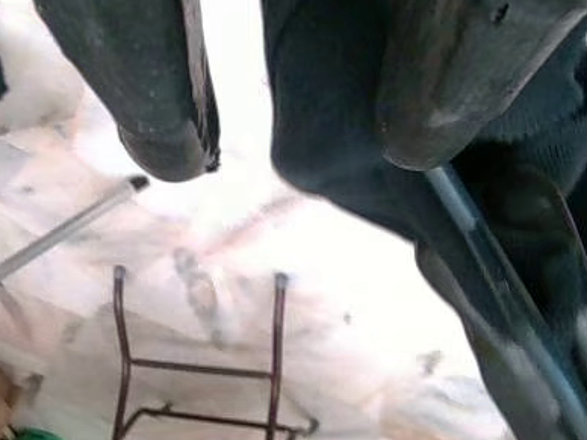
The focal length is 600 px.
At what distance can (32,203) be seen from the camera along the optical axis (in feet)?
4.103

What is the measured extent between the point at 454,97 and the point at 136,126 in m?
0.039

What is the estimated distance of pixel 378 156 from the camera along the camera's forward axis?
0.110 m

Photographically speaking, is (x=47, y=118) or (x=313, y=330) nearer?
(x=47, y=118)

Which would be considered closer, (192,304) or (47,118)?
(47,118)

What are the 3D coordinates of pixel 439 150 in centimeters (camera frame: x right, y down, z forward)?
(2.1, -1.0, 8.9)

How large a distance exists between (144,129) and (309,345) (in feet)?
4.495

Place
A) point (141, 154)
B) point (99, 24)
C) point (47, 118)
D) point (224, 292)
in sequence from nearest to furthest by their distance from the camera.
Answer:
point (99, 24) < point (141, 154) < point (47, 118) < point (224, 292)

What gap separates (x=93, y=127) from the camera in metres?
1.085

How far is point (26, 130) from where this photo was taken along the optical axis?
43.94 inches

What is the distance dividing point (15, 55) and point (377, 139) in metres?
1.065

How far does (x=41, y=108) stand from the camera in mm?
1073

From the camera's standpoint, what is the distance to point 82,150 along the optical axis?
1127mm

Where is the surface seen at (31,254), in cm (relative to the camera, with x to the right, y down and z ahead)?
(-47.1, 6.3, 104.4)

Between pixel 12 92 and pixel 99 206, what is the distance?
26.0 cm

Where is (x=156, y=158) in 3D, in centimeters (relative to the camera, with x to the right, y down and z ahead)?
(-2.1, -0.9, 9.0)

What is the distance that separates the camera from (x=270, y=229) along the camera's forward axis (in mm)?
1183

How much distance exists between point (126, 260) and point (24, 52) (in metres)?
0.509

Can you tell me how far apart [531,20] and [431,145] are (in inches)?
1.03

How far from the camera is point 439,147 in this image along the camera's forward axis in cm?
8.7

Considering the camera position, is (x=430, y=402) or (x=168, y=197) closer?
(x=168, y=197)

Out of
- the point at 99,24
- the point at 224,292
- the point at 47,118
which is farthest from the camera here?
the point at 224,292

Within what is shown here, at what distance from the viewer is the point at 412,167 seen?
0.098 meters
